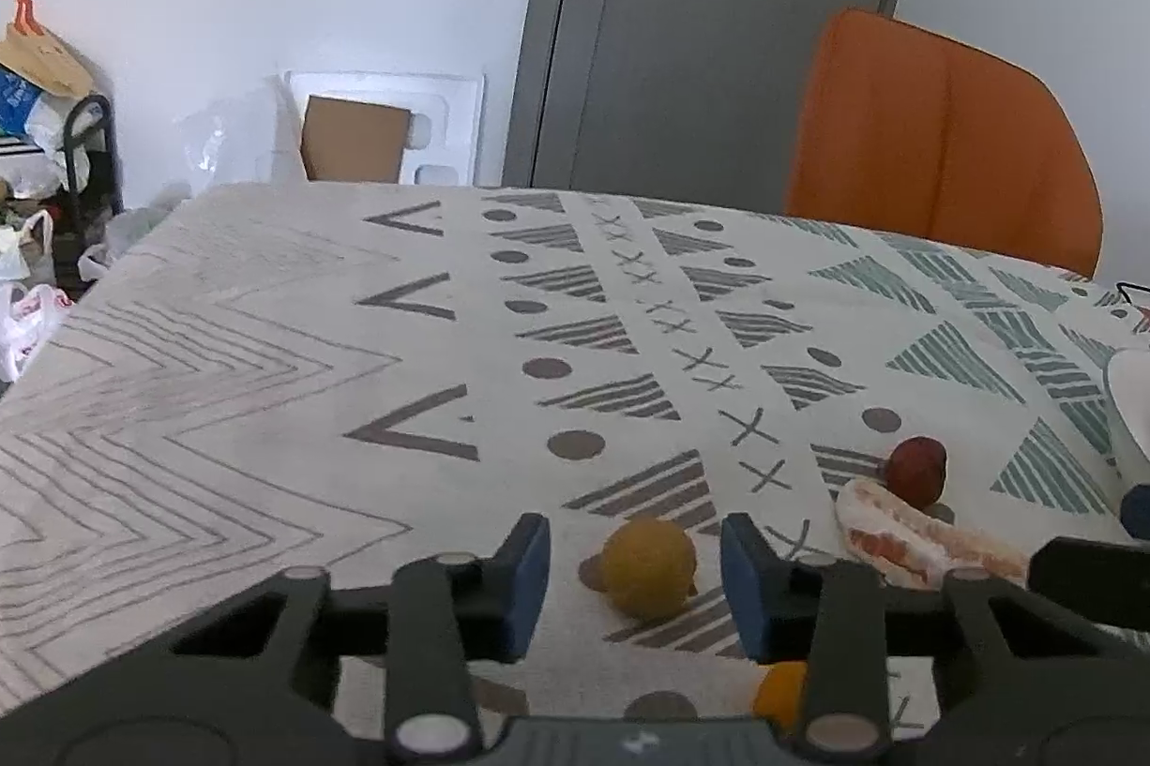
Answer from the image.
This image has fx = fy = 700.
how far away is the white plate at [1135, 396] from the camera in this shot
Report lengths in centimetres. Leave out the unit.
30.0
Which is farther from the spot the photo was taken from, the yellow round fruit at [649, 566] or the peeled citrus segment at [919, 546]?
peeled citrus segment
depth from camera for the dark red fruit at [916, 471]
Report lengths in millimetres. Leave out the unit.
234
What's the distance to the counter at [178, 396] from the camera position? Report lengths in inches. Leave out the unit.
8.1
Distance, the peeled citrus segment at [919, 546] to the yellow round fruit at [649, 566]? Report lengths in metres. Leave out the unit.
0.089
